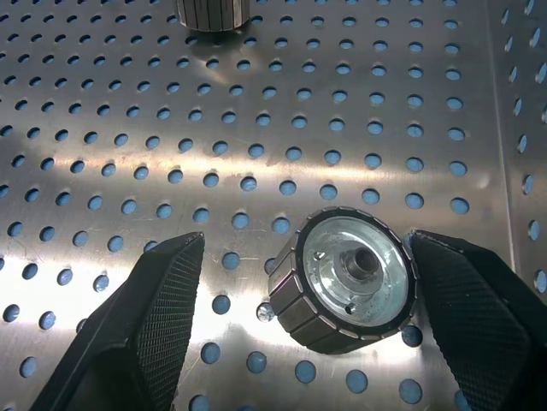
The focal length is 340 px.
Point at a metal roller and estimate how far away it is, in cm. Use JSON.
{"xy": [346, 278], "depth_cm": 9.2}
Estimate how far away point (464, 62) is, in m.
0.151
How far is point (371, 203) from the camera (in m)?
0.128
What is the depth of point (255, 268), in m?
0.120
